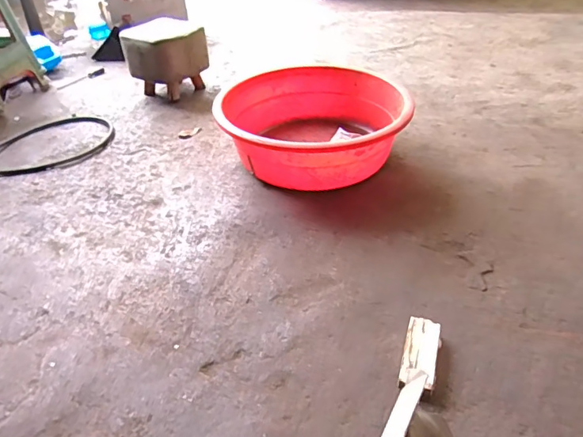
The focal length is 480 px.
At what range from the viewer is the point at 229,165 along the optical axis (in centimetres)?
150.8

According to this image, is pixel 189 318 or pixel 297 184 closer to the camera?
pixel 189 318

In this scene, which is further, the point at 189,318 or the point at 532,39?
the point at 532,39

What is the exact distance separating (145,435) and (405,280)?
605 millimetres

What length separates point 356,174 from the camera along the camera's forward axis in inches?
52.46

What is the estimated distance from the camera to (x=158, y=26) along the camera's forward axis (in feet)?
6.450

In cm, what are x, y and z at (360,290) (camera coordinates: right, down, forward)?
(15.0, 15.7, 105.2)

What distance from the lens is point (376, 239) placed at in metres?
1.188

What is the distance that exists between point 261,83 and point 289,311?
2.919ft

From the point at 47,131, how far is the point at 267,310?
125.1 cm

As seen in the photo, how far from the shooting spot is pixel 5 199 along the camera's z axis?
4.644ft

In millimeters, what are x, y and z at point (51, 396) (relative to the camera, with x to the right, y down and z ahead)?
(-440, 326, 883)

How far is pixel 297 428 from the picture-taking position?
817 mm

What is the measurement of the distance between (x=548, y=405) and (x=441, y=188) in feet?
2.168

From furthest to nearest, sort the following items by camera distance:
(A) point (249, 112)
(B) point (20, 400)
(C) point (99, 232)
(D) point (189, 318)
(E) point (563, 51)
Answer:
(E) point (563, 51), (A) point (249, 112), (C) point (99, 232), (D) point (189, 318), (B) point (20, 400)

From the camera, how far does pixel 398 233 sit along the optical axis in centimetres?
118.9

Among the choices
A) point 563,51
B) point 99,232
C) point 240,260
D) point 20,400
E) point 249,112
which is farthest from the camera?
point 563,51

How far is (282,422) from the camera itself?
82.6 centimetres

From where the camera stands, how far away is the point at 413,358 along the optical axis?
0.886m

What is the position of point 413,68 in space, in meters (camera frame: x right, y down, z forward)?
(0.512, -0.631, 2.026)

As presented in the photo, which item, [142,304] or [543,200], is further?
[543,200]

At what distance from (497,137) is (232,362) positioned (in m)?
1.123

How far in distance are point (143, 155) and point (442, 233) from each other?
98.4 cm
